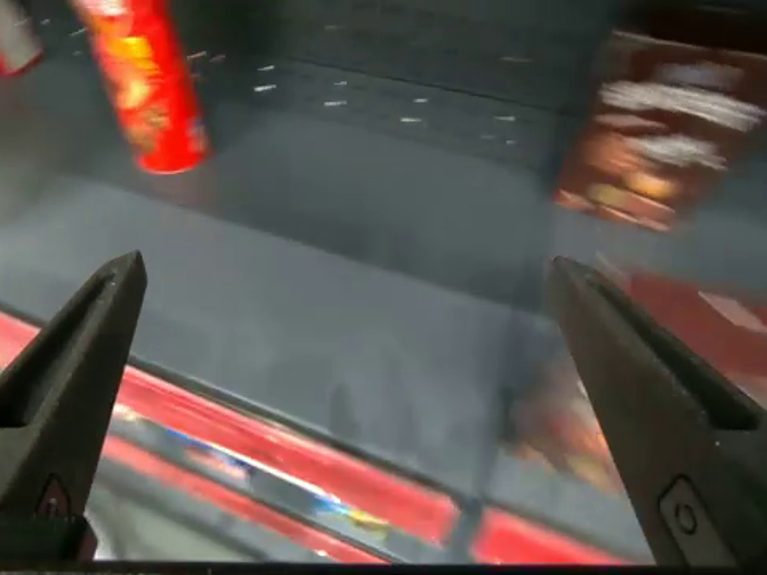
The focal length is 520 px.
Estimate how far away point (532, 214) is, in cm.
42.5
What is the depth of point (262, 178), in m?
0.459
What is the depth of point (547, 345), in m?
0.364
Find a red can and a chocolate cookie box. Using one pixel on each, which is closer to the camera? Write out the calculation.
Red can: at (139, 55), depth ≈ 38.7 cm
Chocolate cookie box: at (703, 63), depth ≈ 33.2 cm
Comparison: 33.2 < 38.7
Answer: chocolate cookie box
